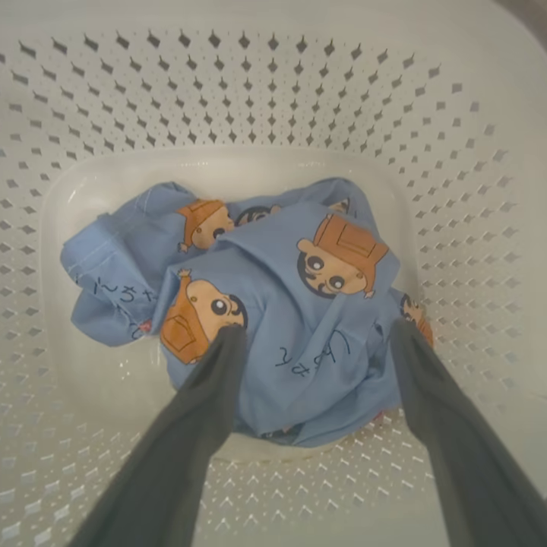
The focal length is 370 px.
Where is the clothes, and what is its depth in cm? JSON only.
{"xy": [298, 304], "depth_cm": 18.5}
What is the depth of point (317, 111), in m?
0.207
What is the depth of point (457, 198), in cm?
19.4
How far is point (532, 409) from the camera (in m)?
0.150
